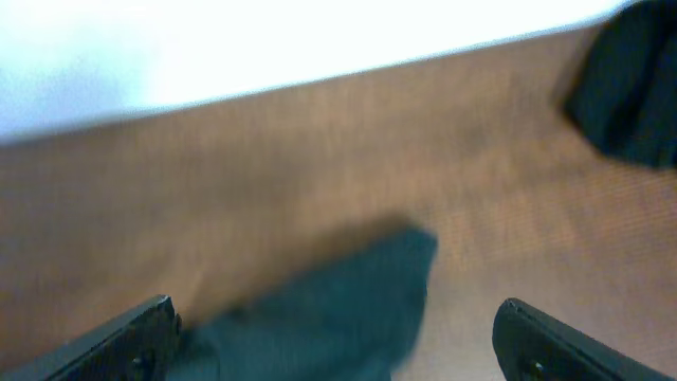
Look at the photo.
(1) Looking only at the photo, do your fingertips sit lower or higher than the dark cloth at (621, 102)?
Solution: Lower
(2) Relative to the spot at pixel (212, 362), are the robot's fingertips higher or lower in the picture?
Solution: Higher
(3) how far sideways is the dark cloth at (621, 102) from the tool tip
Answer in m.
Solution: Right by 0.180 m
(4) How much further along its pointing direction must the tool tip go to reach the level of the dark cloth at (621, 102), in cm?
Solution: 14.8 cm
